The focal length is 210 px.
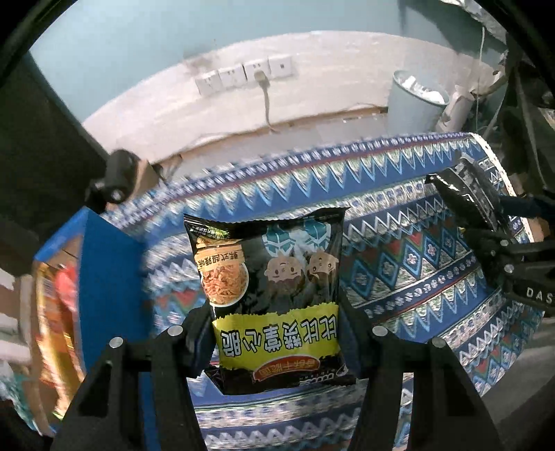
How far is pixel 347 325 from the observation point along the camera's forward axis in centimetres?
8.5

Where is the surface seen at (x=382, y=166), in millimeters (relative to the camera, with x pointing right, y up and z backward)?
(147, 93, -258)

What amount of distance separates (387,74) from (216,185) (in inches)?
33.91

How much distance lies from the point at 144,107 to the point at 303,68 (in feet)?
1.943

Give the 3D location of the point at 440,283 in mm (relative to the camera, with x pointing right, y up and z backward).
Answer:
(206, -62, -203)

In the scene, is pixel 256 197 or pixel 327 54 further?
pixel 327 54

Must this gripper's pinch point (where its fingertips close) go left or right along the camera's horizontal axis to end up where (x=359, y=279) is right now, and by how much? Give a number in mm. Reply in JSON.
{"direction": "right", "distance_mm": 93}

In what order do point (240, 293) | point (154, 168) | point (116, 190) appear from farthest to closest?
point (154, 168), point (116, 190), point (240, 293)

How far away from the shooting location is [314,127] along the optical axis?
805 mm

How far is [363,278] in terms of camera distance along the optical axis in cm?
22.2

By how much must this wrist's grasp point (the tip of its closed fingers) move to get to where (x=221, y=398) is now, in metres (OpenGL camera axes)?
(-0.056, -0.136, -0.038)

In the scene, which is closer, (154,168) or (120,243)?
(120,243)

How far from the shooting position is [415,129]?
60.3cm

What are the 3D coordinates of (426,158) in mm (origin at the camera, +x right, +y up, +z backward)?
(229, 115, -250)

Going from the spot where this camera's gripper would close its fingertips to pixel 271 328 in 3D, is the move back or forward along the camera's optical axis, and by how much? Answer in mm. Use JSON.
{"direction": "back", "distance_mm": 38}

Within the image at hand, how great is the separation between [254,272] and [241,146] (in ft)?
2.695

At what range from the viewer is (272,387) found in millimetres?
89

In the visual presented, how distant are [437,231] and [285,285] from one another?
9.87 inches

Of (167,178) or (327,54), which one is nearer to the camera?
(327,54)

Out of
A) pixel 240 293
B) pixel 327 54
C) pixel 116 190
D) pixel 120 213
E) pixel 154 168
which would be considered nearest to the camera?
pixel 240 293

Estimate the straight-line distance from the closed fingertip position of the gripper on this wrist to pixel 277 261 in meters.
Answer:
0.036

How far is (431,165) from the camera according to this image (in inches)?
9.84

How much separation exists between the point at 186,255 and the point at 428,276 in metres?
0.294

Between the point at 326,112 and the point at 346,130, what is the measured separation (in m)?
0.113

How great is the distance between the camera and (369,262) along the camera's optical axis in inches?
8.98

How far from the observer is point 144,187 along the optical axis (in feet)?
2.396

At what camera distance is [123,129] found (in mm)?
610
